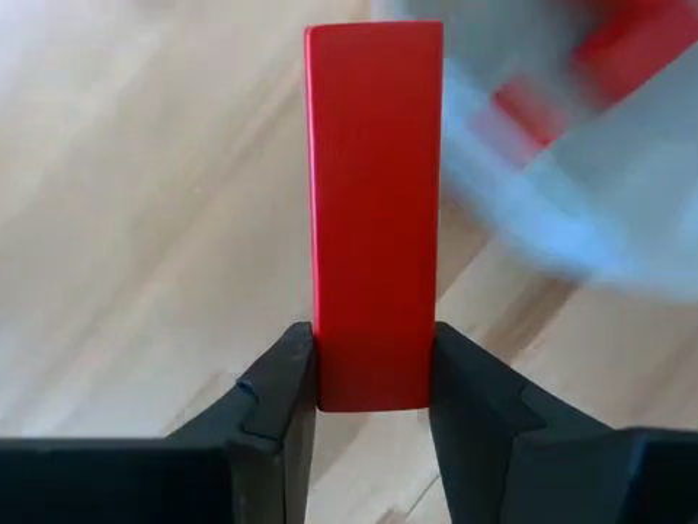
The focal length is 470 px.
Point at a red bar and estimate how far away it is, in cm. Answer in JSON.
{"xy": [374, 63], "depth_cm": 8.3}
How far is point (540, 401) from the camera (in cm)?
7.1
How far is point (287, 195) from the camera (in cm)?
21.6
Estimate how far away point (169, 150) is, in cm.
21.9
